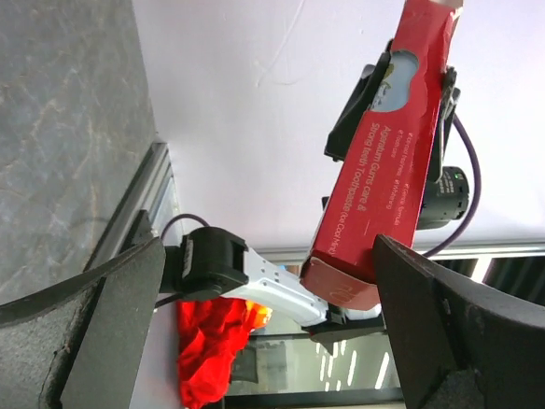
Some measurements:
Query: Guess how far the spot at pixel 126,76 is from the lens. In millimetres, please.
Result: Roughly 504 mm from the viewpoint.
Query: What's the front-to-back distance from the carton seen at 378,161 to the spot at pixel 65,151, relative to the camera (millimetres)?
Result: About 167 mm further away.
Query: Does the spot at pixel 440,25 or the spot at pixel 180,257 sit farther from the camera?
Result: The spot at pixel 180,257 is further away.
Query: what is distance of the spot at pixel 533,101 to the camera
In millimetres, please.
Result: Maybe 694 mm.
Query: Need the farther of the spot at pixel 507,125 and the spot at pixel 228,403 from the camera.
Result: I'd go with the spot at pixel 228,403.
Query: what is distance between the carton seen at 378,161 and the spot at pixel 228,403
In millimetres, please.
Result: I get 4371 mm.
